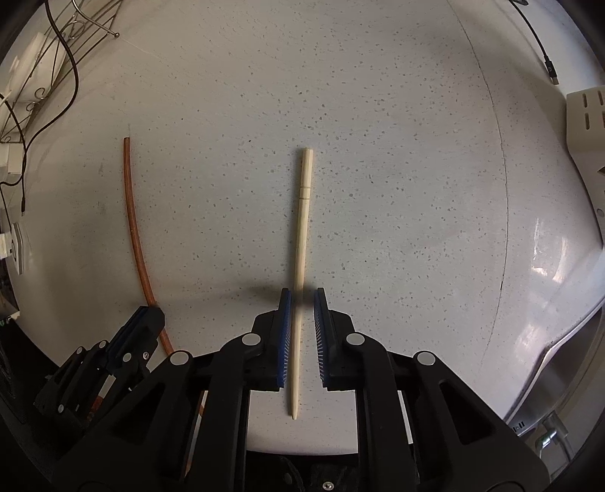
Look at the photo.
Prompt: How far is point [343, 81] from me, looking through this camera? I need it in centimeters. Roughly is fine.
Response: Roughly 10 cm.

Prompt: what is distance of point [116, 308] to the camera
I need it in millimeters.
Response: Roughly 150 mm.

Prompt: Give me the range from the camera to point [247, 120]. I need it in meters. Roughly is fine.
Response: Roughly 0.11 m.

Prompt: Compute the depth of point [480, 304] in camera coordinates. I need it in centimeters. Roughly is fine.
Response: Roughly 12 cm.

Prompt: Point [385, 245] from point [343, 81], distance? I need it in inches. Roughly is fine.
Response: Roughly 4 in.

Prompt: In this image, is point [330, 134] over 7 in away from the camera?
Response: No.

